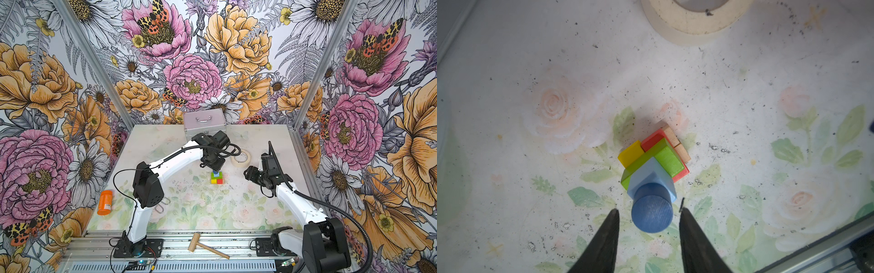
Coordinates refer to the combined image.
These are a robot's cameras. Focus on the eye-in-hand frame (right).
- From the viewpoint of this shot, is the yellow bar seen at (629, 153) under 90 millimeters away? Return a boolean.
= False
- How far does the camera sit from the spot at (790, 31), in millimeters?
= 180
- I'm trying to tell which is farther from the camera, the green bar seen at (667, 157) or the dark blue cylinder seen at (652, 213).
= green bar
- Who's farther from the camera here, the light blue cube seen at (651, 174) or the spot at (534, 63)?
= spot at (534, 63)
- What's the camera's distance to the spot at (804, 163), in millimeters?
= 215
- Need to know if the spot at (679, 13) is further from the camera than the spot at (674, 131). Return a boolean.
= False
